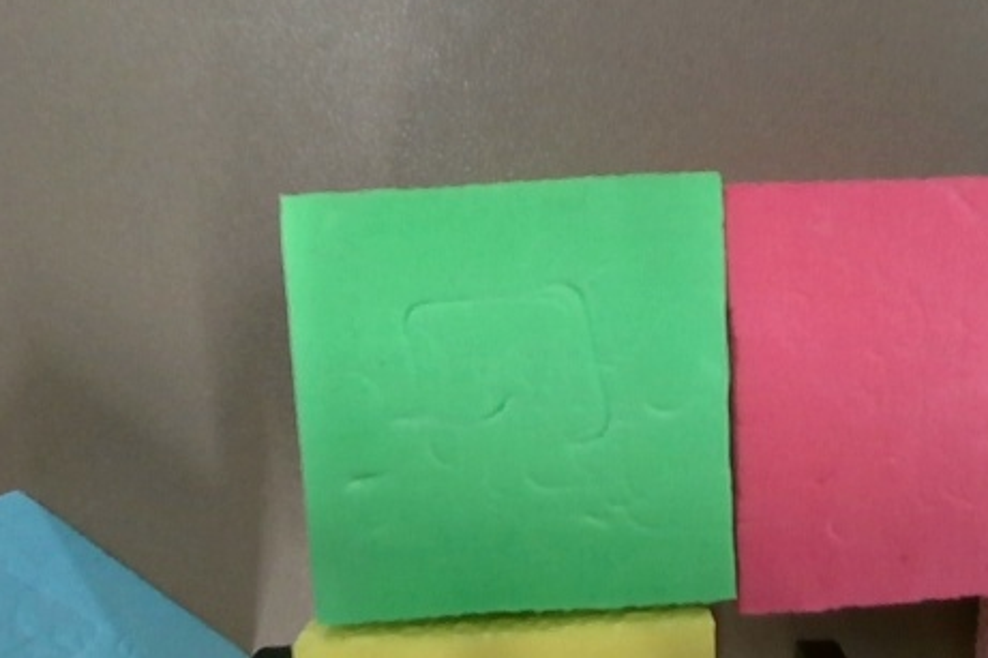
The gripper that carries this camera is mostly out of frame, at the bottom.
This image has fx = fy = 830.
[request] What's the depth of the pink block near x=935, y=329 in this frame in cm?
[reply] Roughly 11.7 cm.
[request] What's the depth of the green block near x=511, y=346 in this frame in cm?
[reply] Roughly 11.4 cm.
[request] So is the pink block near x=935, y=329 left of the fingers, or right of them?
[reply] Right.
